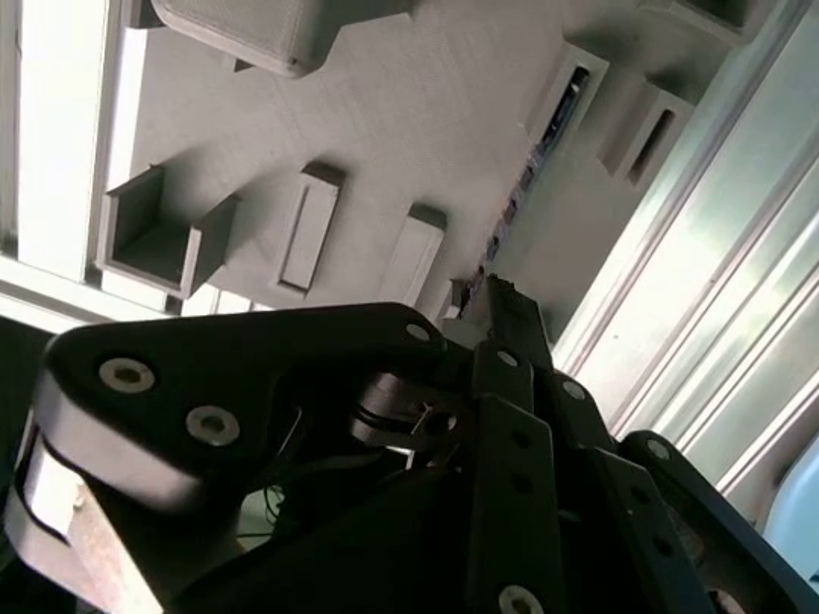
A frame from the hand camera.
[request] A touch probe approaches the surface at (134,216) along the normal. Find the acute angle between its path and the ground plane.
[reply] 4°.
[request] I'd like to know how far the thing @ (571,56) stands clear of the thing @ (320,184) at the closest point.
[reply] 0.08 m.
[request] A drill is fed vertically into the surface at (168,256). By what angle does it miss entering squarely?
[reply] 84°.
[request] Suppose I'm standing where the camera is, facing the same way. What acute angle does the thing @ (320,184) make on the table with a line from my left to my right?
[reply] 70°.
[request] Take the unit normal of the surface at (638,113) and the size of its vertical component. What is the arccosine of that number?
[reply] 86°.
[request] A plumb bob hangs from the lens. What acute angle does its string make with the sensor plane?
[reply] 63°.
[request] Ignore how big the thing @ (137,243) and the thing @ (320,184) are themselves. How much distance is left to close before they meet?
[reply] 0.02 m.
